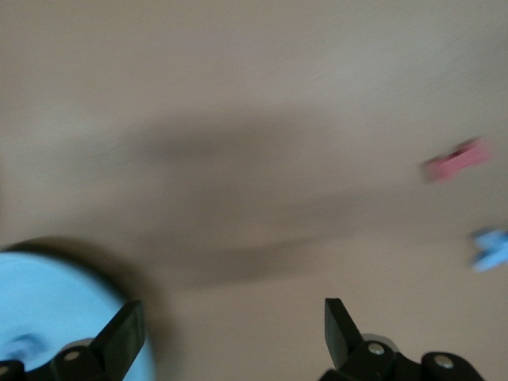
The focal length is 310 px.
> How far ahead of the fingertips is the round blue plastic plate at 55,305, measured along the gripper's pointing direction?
8.8 cm
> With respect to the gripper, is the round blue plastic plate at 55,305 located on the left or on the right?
left
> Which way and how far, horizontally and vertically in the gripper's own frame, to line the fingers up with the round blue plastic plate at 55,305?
left by 15.6 cm, down by 4.6 cm
